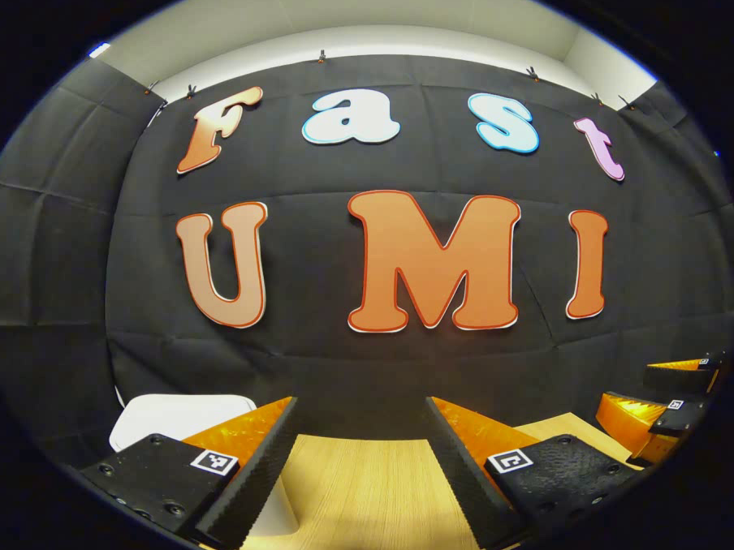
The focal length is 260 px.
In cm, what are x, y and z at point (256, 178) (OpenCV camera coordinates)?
(-29.0, -29.4, 60.0)

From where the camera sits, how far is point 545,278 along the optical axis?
55.3 centimetres

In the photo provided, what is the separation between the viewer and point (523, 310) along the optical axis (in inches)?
22.07

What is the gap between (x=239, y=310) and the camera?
602mm

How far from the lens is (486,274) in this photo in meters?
0.557

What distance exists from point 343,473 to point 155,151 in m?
1.308

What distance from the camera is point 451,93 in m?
0.559

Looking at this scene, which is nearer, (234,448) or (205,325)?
(234,448)

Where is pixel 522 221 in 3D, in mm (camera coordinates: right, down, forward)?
(385, -150, 549)

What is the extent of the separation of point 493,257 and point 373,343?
1.184 feet

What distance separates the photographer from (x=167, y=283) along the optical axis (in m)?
0.604

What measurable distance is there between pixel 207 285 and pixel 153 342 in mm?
303

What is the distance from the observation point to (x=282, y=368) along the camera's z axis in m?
0.613

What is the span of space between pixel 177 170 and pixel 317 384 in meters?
0.863

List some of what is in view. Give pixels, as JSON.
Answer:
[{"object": "white garbage bin", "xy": [162, 411]}]

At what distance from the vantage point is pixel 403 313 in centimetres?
57.5
